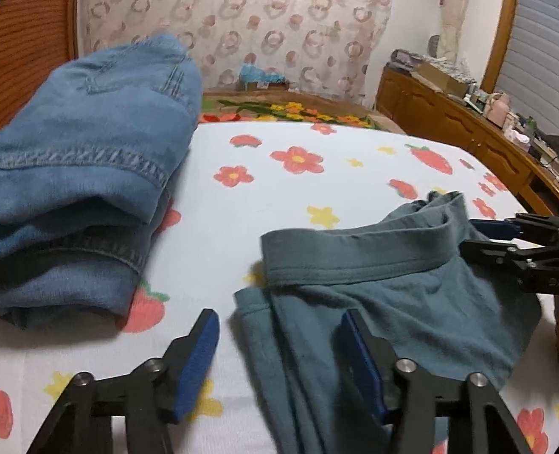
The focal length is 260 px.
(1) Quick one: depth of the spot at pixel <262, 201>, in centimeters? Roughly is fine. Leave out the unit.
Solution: 21
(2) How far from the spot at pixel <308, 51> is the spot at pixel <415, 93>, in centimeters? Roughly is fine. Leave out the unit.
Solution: 83
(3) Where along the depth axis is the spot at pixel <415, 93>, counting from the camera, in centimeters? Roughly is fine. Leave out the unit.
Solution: 155
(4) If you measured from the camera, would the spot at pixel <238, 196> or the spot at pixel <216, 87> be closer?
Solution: spot at pixel <238, 196>
